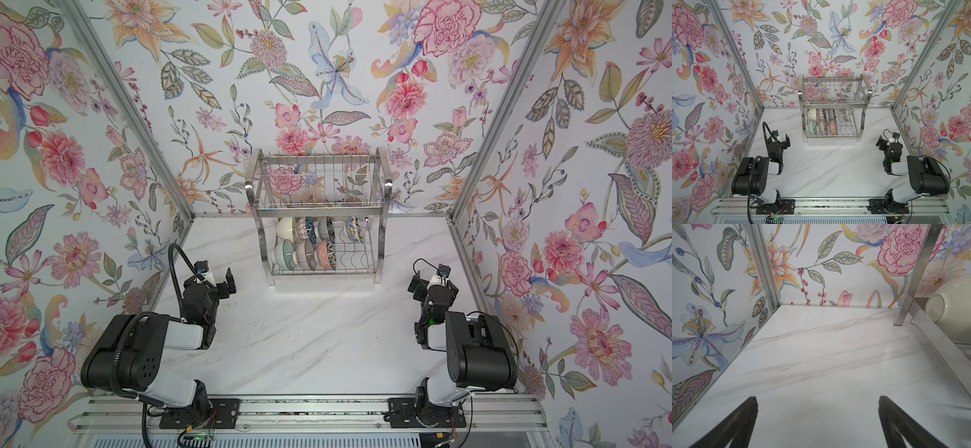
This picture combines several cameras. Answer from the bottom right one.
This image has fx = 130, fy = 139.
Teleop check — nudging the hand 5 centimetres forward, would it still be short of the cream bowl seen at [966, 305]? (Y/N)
Y.

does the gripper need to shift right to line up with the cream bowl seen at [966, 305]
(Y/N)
Y.

